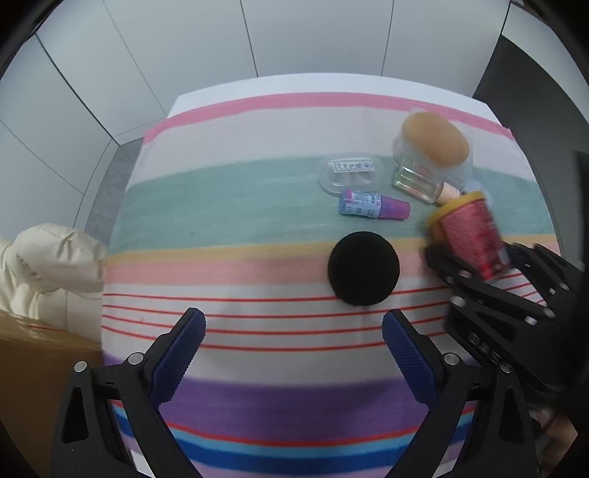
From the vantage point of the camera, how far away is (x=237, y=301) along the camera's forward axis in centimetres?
16.2

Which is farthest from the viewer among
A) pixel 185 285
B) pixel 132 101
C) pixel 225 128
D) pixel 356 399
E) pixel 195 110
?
pixel 132 101

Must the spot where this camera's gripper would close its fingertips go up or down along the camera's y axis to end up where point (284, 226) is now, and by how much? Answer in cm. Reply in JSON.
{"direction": "up", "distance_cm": 5.3}

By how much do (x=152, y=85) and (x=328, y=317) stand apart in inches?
41.77

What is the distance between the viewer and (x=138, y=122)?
80.1cm

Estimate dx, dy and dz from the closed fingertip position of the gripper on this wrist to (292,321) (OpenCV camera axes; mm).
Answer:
(0, 17, 25)

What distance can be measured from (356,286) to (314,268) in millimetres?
34

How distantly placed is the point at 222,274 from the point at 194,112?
0.227 meters

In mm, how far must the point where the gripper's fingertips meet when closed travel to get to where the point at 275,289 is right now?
35

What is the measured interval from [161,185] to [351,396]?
0.262 meters

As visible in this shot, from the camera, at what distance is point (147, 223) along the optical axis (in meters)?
0.192

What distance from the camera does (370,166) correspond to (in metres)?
0.175

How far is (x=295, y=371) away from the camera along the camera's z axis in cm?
14.4

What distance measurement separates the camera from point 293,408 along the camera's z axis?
0.135 m

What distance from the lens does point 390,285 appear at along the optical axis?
0.501 ft

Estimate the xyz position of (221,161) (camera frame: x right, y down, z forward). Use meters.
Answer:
(-0.071, -0.087, 0.206)

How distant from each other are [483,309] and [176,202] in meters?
0.249

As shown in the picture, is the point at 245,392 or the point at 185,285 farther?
the point at 185,285

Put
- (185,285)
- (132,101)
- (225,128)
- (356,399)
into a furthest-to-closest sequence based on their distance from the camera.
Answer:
(132,101)
(225,128)
(185,285)
(356,399)

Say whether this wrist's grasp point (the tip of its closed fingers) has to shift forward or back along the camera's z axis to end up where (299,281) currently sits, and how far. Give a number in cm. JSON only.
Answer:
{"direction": "forward", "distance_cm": 3.3}

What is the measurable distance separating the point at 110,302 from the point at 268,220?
18.3cm

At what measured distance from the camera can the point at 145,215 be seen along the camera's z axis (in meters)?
0.195

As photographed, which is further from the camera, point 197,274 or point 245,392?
point 197,274

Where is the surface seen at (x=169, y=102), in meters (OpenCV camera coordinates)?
(-0.543, -0.643, 0.733)

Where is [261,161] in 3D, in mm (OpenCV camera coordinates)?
(-30, -82, 201)

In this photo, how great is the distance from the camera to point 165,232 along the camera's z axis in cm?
18.6

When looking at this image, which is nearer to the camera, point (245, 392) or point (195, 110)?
point (245, 392)
